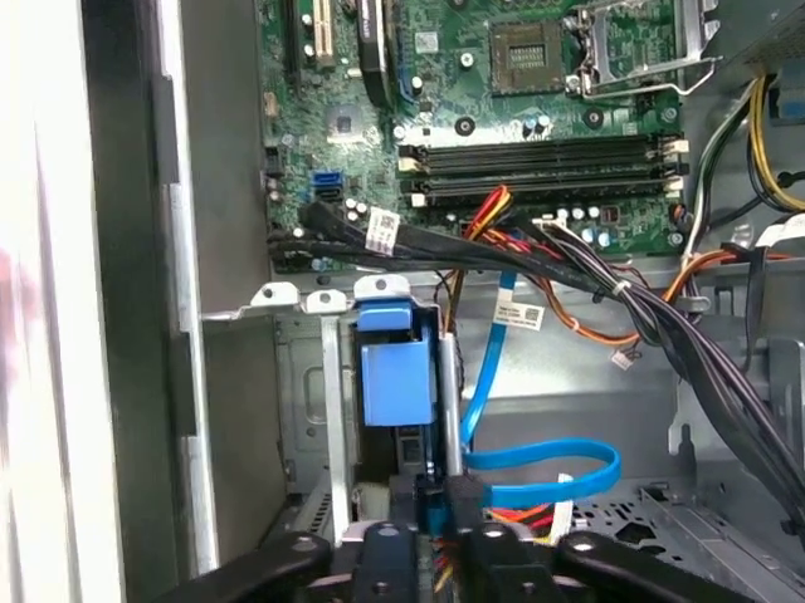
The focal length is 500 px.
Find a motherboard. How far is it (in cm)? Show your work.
Location: (406, 107)
Opposite edges: (264, 128), (679, 128)
Span in pixels = 679 − 264 = 415 px
True span ≈ 24.3 cm
Distance from the camera = focal length × true span / span in pixels = 500 × 24.3 / 415 = 29.3 cm
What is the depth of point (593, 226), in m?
0.289
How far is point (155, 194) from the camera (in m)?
0.145
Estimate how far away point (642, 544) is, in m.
0.252
